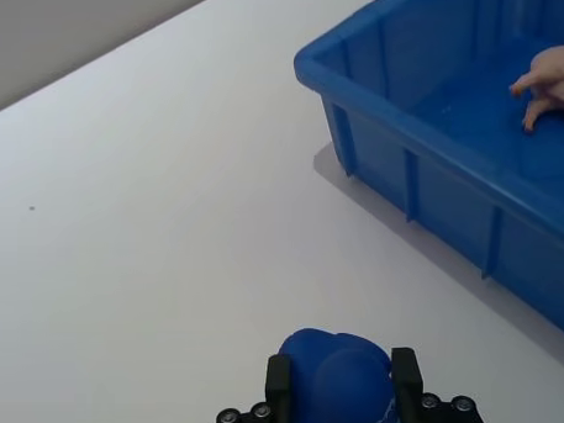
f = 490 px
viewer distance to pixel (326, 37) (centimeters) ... 23
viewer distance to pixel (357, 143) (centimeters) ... 24
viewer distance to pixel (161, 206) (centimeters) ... 28
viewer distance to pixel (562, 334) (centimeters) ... 18
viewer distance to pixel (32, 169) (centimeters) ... 33
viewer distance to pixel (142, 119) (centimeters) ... 34
